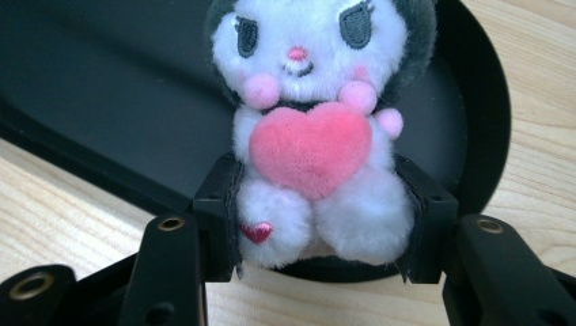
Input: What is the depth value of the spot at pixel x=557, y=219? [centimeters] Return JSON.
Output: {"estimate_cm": 14.8}
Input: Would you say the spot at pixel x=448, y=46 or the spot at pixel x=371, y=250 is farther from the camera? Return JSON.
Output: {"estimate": "spot at pixel x=448, y=46"}
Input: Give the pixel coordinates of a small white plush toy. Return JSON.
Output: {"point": [319, 129]}
